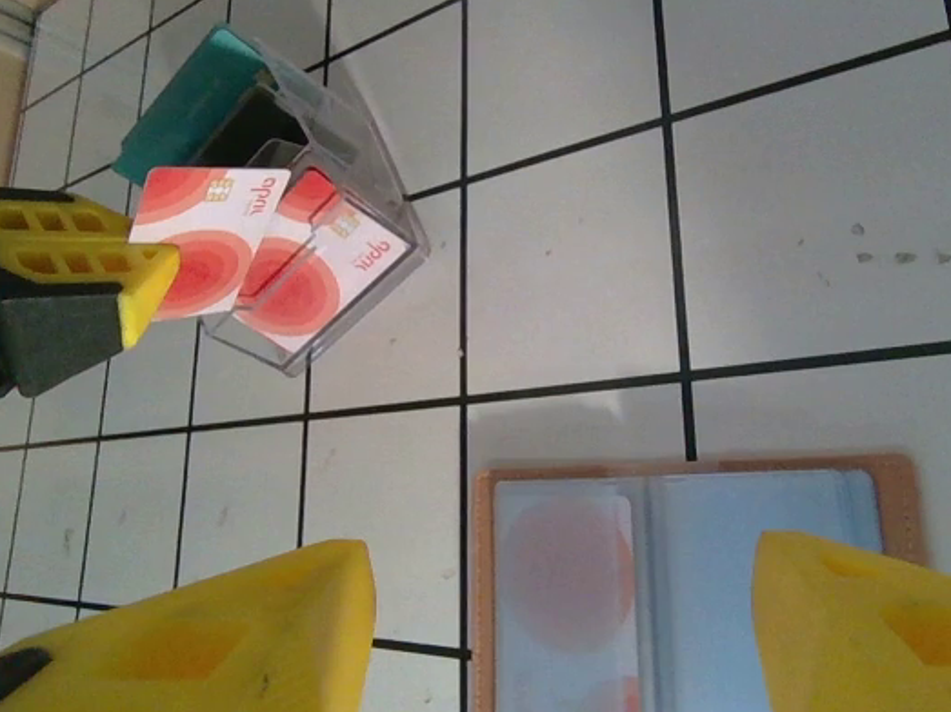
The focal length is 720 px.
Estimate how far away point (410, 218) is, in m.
0.337
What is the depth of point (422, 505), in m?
0.306
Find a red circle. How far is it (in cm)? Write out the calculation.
Pixel: (570, 556)
Opposite edges: (568, 500), (568, 651)
Size in the image = 651 - 500 = 151 px
Real size ~ 5.2 cm
Distance = focal length * real size / size in the image = 720 * 5.2 / 151 = 24.8 cm
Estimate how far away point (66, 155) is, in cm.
56.8
